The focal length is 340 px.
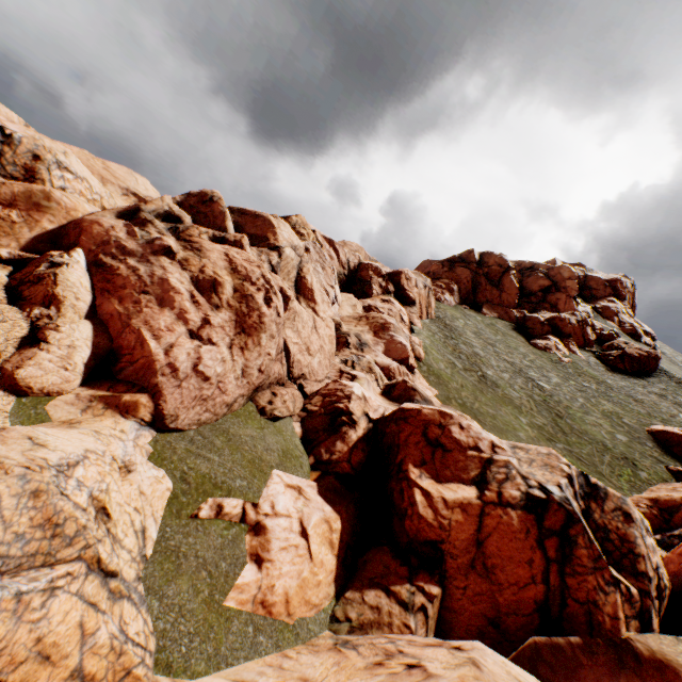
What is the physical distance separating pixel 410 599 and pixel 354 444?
4.96 metres

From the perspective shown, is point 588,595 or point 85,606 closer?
point 85,606

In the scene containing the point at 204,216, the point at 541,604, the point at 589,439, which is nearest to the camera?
the point at 541,604

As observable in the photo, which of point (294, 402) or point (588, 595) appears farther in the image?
point (294, 402)

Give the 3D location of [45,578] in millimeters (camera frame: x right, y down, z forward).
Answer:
(-4407, 3534, 5082)

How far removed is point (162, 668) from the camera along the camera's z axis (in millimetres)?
6375

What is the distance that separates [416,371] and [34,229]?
24.4 metres

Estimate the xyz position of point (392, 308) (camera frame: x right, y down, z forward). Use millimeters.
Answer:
(5409, -3401, 35688)

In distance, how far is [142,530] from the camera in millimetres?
7617

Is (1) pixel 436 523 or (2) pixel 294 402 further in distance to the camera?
(2) pixel 294 402

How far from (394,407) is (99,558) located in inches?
572

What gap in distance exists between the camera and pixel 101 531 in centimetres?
608

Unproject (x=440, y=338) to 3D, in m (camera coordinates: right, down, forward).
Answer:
(11.64, -0.31, 39.84)

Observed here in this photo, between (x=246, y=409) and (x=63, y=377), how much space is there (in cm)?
532

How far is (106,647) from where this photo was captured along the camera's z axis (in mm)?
5516

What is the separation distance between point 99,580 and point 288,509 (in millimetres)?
4865

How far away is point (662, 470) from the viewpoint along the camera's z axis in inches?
1127

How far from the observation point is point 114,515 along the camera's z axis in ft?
22.1

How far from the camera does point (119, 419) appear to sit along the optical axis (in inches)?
366

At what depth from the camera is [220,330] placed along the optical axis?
11.8 metres

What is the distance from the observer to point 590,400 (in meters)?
39.2

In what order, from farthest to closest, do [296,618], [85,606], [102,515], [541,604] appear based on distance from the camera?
[541,604] > [296,618] > [102,515] > [85,606]

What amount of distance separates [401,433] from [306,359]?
240 inches
